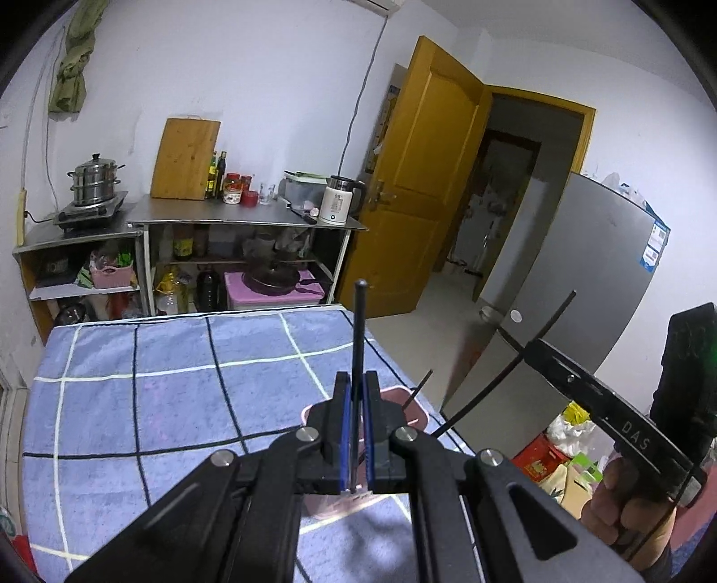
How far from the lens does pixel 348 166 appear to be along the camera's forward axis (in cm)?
163.9

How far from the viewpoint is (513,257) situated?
2.550m

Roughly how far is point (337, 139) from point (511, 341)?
58.65 inches

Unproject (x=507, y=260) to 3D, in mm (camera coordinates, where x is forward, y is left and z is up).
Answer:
(2622, -1643, 508)

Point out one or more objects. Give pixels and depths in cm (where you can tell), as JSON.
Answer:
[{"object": "kettle", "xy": [339, 199], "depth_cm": 125.8}, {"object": "blue checked cloth", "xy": [157, 395], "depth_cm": 34.6}, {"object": "grey fridge", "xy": [582, 278], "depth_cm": 78.1}, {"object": "black chopstick", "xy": [358, 340]}, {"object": "yellow door", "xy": [429, 179], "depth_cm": 157.6}, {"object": "pink utensil holder", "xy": [414, 411], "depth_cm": 32.8}]

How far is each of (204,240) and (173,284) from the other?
0.298 m

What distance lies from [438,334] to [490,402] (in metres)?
1.011

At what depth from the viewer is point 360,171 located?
170.1 cm

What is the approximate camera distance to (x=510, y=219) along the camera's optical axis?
2.524 metres

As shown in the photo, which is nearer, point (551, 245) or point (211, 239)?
point (551, 245)

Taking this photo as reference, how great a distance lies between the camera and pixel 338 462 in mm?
70

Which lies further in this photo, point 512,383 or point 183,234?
point 183,234

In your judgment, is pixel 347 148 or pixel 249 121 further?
pixel 347 148

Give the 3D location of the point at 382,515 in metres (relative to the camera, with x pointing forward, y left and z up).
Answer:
(0.302, -0.039, -0.287)

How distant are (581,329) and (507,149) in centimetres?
292.7

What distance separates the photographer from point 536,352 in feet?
0.478

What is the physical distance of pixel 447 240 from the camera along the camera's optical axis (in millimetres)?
3234

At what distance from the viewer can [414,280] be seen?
2099 mm
